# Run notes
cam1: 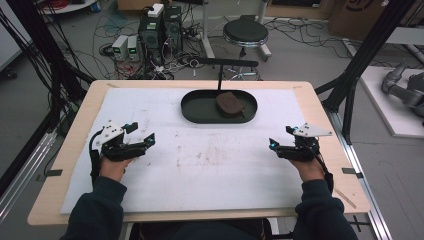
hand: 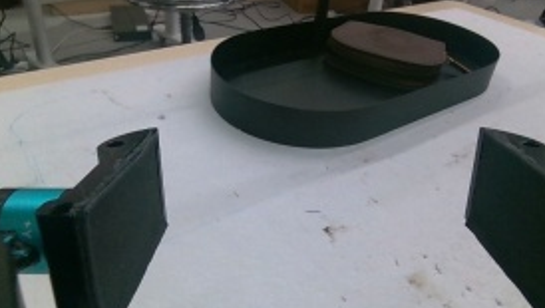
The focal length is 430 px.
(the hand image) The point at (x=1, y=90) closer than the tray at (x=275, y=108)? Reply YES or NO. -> NO
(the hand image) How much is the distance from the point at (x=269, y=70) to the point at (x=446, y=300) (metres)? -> ~0.260 metres
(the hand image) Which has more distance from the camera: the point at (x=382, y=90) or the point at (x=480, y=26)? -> the point at (x=480, y=26)
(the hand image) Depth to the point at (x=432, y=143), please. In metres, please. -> ~0.316 metres
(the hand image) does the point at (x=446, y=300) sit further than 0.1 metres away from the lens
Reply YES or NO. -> YES
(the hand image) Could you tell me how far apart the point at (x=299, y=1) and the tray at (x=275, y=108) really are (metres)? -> ~2.573 metres
